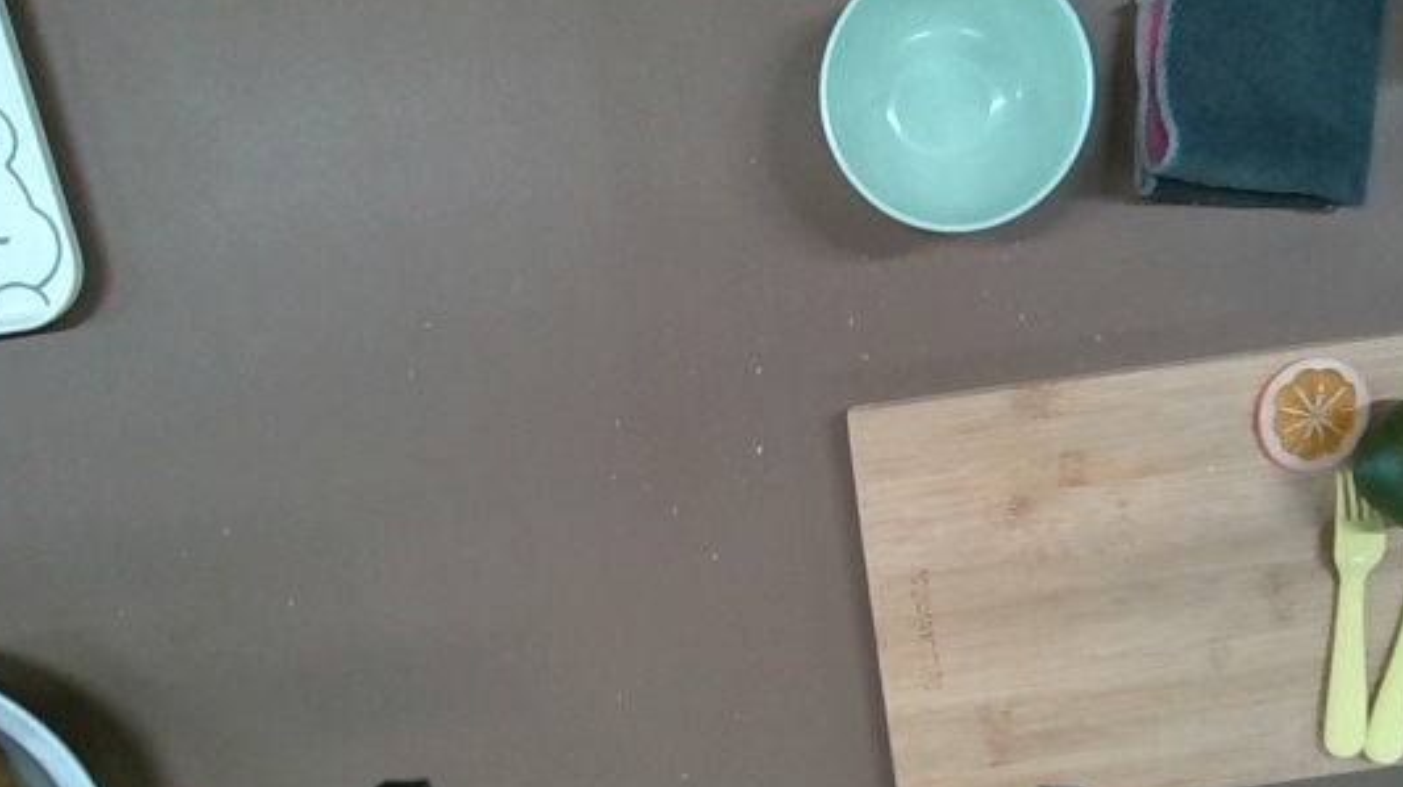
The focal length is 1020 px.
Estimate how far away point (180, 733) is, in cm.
56.0
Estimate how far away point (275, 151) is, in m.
0.498
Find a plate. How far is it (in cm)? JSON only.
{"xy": [48, 767], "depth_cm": 53.7}
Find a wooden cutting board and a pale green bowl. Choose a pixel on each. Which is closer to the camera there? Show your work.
Wooden cutting board: at (1101, 580), depth ≈ 53.2 cm
Pale green bowl: at (954, 88), depth ≈ 48.2 cm
Compare the depths: 48.2 < 53.2
Answer: pale green bowl
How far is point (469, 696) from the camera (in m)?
0.557
